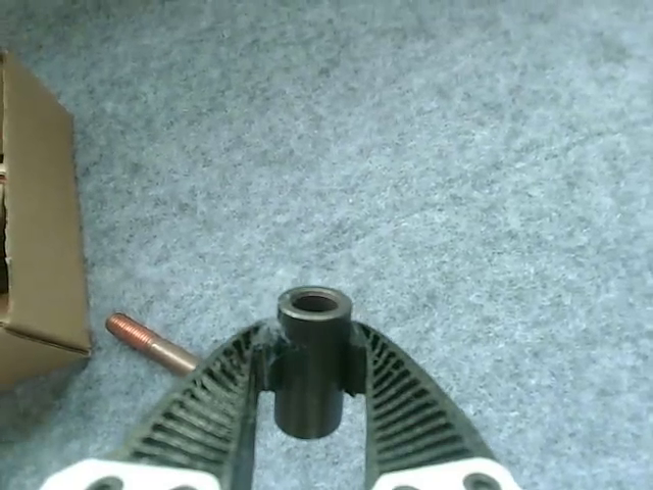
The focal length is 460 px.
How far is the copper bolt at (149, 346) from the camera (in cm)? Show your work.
Real span ~ 1.0 cm
Endpoints: (144, 355), (157, 334)
Span in the image = sqrt((157 - 144)**2 + (355 - 334)**2) = 25 px
Distance = focal length * real span / span in the image = 460 * 1.0 / 25 = 18.4 cm
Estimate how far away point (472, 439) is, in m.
0.084
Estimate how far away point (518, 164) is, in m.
0.209
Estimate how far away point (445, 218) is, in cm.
20.4
